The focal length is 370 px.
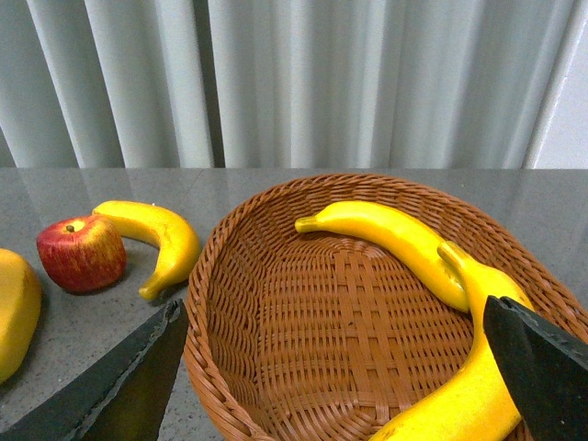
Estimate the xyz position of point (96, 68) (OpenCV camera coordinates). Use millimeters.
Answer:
(-315, -250, 578)

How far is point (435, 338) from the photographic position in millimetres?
282

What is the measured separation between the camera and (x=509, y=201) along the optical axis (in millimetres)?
516

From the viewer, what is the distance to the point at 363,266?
0.361 m

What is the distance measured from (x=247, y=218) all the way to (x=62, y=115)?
1.529 ft

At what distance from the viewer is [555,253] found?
1.323 feet

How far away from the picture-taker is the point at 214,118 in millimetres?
606

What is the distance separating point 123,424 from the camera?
7.0 centimetres

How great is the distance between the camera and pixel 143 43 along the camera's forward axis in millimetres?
569

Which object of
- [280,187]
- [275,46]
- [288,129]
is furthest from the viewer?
[288,129]

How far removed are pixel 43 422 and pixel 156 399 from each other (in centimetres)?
2.6

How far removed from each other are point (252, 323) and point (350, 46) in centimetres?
46.1

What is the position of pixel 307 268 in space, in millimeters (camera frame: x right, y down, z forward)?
(12, 43, 358)

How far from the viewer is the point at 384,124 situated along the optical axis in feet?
2.005

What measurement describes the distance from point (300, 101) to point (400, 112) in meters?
0.171

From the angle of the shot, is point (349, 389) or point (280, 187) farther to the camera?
point (280, 187)

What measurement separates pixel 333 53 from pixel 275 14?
105 millimetres

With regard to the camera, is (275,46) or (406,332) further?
(275,46)

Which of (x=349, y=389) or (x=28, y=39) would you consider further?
(x=28, y=39)

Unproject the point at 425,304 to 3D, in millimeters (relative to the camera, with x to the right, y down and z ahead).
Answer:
(113, 69, 314)

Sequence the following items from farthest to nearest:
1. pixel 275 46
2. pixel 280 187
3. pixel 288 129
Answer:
pixel 288 129 > pixel 275 46 > pixel 280 187

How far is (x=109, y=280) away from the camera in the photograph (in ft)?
1.134

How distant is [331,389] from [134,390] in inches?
7.72
